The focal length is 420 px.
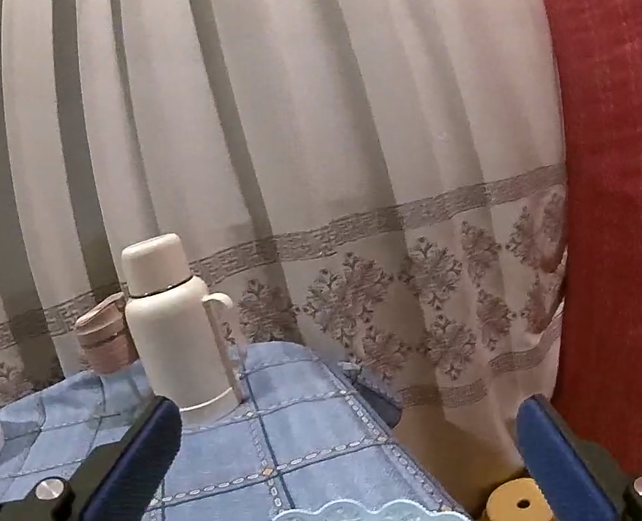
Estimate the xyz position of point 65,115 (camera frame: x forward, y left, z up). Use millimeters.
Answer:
(659, 489, 281)

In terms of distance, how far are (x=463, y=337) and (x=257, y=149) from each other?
1.834 feet

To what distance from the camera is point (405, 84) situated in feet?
2.517

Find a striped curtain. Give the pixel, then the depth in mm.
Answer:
(248, 110), 727 mm

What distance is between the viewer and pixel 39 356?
2.222 ft

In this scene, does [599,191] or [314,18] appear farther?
[599,191]

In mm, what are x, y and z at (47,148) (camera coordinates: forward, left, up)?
(630, 503, 211)

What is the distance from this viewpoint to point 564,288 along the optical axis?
3.123ft

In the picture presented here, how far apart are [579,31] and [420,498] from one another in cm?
108.5

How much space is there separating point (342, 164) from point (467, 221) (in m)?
0.290

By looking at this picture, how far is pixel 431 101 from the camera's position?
79.6 cm

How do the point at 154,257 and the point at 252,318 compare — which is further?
the point at 252,318

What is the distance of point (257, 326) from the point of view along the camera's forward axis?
2.600 feet

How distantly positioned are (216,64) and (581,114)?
2.799ft

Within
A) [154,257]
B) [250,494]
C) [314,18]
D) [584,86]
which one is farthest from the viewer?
[584,86]

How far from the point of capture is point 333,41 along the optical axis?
0.757 meters

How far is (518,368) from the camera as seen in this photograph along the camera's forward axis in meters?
0.907

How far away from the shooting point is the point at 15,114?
0.568 metres
